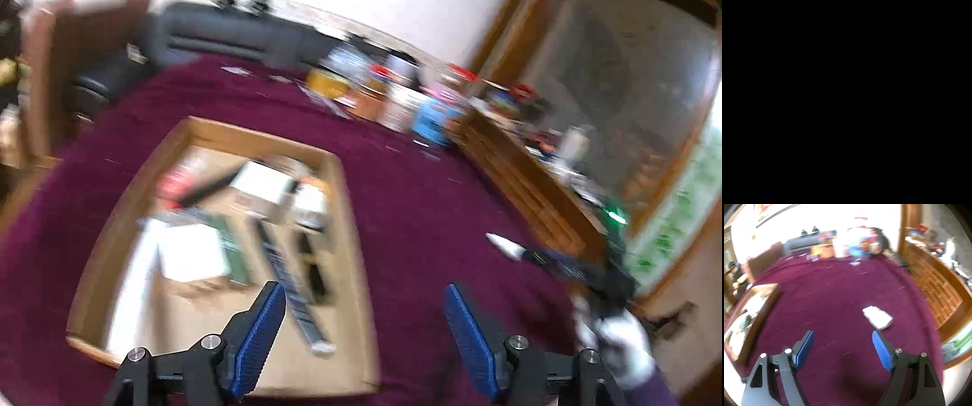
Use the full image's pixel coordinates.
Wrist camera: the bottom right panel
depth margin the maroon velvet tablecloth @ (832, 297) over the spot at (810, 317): 4.2 cm.
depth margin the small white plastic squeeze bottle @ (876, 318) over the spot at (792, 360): 13.5 cm.
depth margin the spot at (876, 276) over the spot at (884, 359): 25.0 cm.
